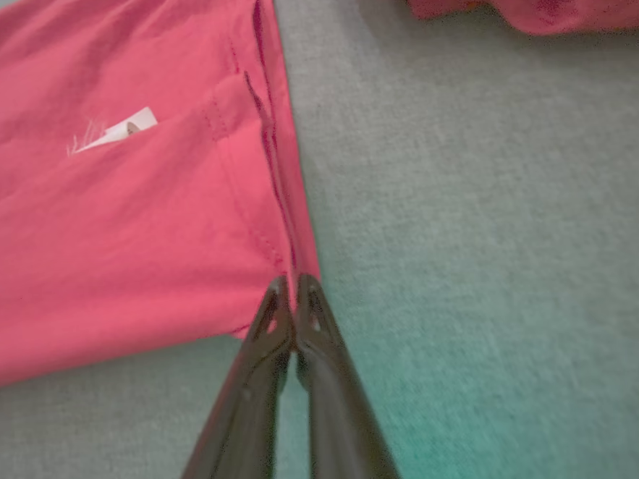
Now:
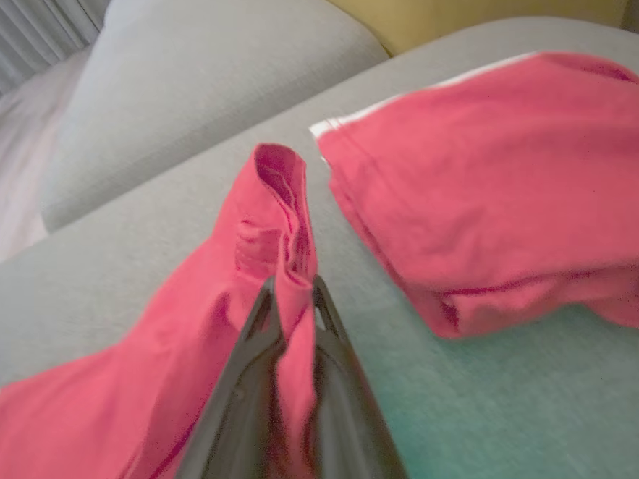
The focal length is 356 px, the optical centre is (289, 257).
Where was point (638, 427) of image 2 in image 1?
[505, 116]
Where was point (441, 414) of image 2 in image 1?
[342, 93]
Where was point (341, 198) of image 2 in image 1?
out of view
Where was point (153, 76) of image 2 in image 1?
out of view
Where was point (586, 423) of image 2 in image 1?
[462, 109]
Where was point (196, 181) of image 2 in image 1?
out of view
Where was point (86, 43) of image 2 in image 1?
out of view
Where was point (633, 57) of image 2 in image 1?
out of view
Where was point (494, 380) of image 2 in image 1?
[398, 73]
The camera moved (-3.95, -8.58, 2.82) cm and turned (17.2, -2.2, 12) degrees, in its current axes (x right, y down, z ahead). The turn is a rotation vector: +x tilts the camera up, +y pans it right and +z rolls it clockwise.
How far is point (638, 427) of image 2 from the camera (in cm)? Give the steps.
Match in image 1: (505, 116)
Lens distortion: too large to triangulate
Depth ≈ 11.4 cm
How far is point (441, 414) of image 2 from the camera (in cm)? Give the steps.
Match in image 1: (342, 93)
Lens distortion: small
Without the rotation = (342, 93) rotated by (-17.2, 2.2, -12) degrees = (329, 201)
Parallax in y = 201 - 414 = -213 px
Pixels from centre = 201 - 257 = -56 px
Depth = (focal length × move down - pixels from centre × move ahead) / parallax = (356 × (-8.58) - (-56) × 2.82) / (-213) = (-3054.48 - (-157.92)) / (-213) = -2896.56 / (-213) = 13.6 cm
